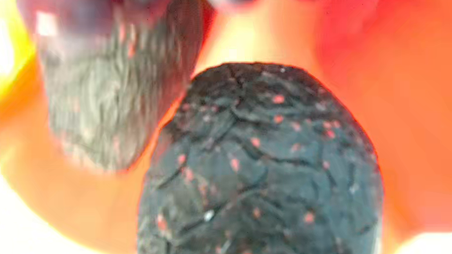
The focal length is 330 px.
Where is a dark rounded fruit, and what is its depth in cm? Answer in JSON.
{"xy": [262, 199], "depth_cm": 6.4}
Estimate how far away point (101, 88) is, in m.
0.10
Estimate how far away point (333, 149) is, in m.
0.07
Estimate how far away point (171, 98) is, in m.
0.12
